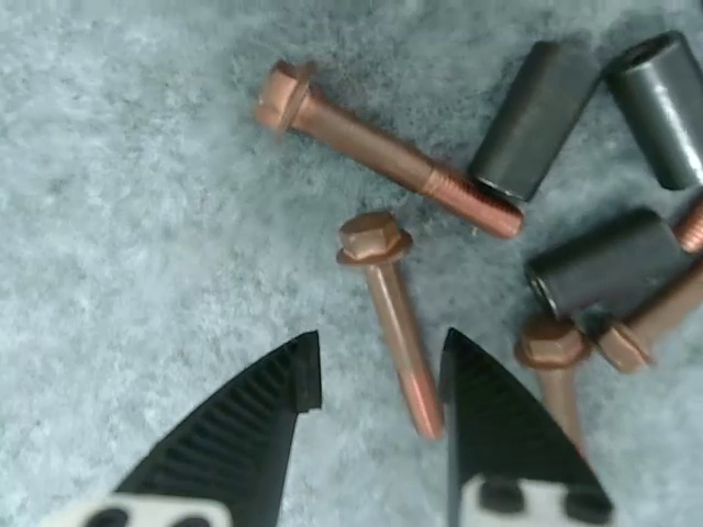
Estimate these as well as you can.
[INFO] farther target (the spot at (298,21), the spot at (400,468)): spot at (400,468)
[INFO] the spot at (612,467)/the spot at (68,63) farther from lens: spot at (612,467)
[INFO] sensor-to-spot at (290,313) distance (inches): 5.8
[INFO] depth reading for the spot at (595,356) (inches): 6.0
[INFO] Euclidean distance the spot at (68,63) to the spot at (290,313) (inches): 3.5
